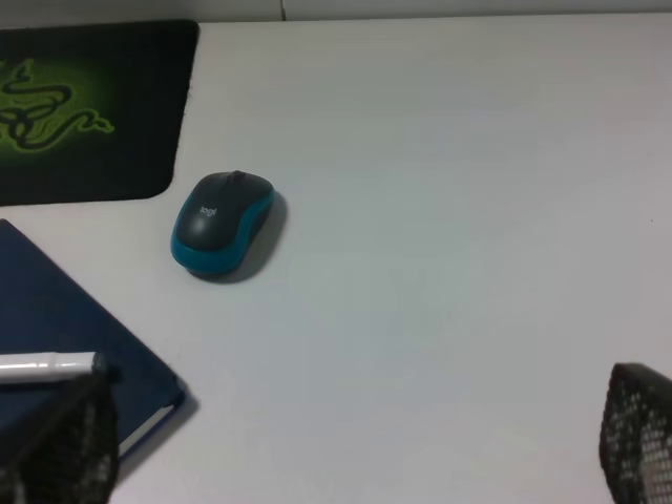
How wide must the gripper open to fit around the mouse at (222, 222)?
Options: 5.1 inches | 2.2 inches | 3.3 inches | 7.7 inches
2.2 inches
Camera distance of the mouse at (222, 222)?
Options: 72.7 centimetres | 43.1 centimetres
43.1 centimetres
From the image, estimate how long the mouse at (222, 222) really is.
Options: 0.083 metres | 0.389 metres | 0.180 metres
0.083 metres
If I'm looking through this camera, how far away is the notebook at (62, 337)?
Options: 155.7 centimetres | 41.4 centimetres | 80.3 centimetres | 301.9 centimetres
41.4 centimetres
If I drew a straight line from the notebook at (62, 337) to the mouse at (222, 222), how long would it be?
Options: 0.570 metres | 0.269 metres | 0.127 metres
0.127 metres
